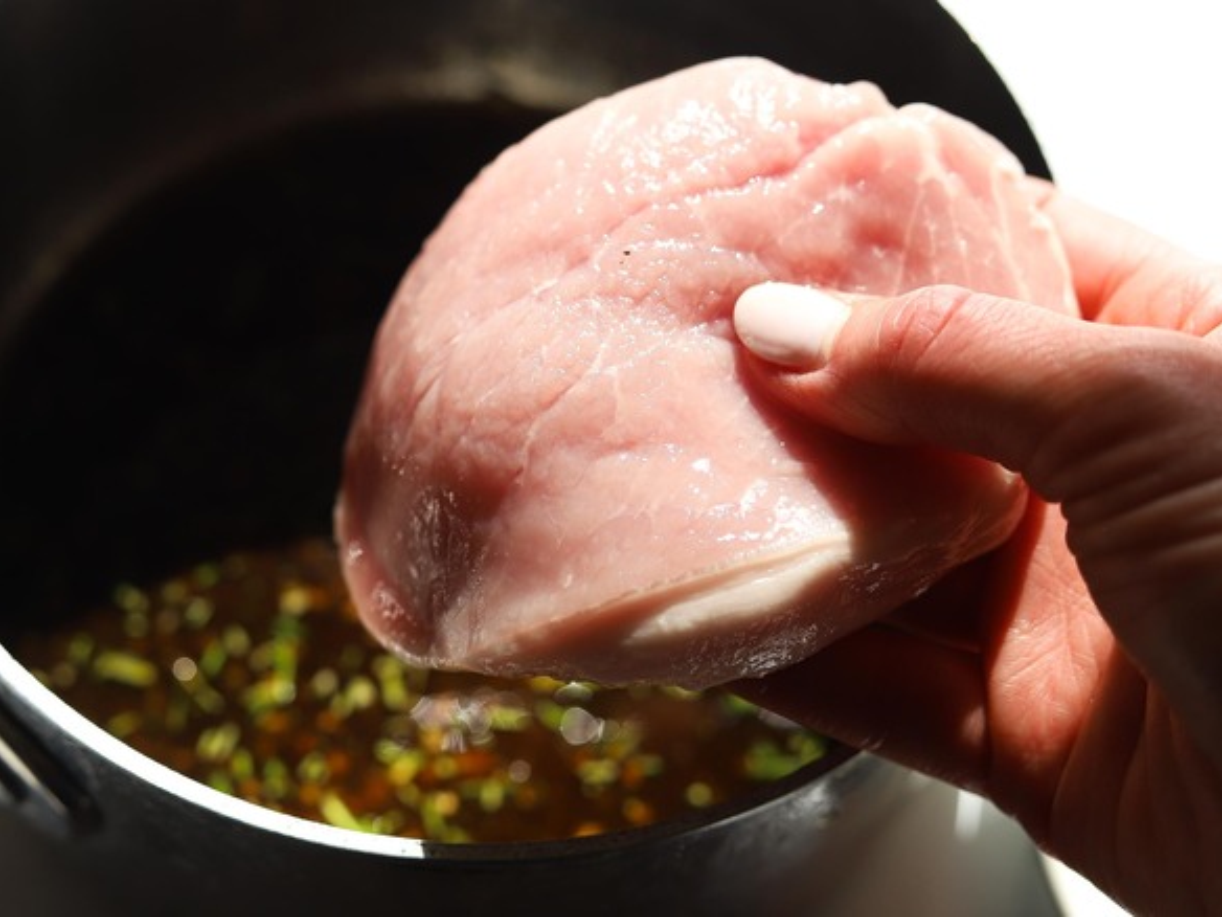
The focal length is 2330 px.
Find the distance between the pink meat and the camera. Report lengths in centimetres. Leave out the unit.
30.7
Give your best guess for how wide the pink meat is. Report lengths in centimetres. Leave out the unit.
8.0
